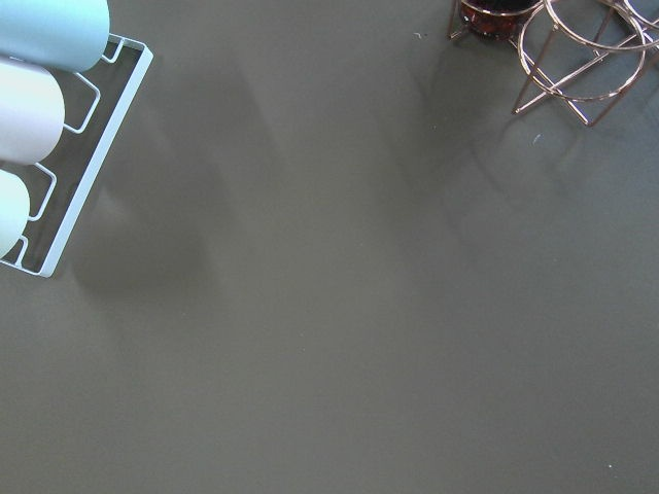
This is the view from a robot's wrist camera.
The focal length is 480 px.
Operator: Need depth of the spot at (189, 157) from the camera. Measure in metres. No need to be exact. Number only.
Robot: 0.42
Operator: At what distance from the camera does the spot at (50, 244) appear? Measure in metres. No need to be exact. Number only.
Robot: 0.42
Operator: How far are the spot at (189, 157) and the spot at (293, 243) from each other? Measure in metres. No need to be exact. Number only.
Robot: 0.12
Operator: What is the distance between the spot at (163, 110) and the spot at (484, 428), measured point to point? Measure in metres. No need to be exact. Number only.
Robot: 0.38
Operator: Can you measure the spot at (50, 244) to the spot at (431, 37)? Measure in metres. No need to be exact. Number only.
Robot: 0.38
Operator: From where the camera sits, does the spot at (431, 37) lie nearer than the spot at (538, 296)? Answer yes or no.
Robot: No
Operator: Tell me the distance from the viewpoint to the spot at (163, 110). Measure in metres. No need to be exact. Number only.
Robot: 0.44
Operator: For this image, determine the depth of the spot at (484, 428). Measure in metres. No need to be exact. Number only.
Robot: 0.35
